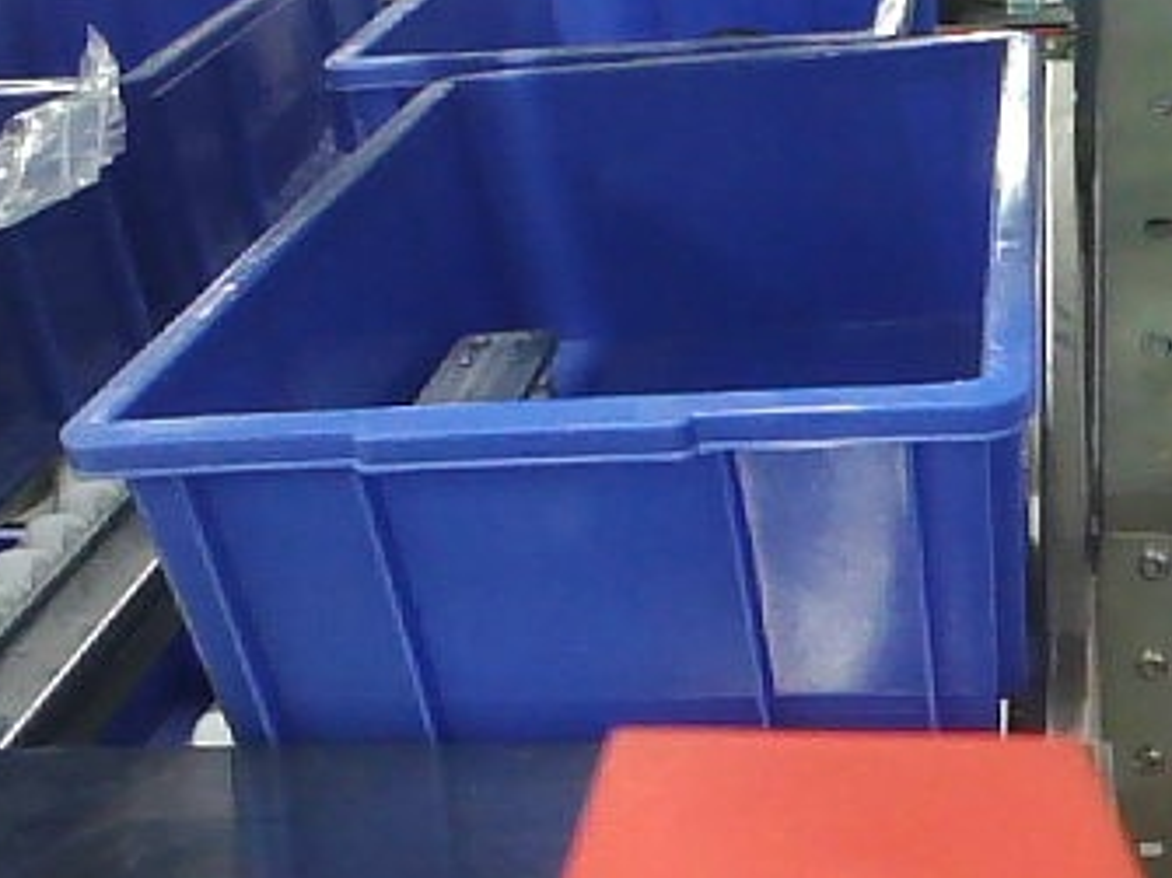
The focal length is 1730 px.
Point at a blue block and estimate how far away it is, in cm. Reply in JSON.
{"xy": [757, 519], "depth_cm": 61.1}
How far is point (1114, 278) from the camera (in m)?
0.687
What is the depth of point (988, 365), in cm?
59.0
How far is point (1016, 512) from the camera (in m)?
0.627
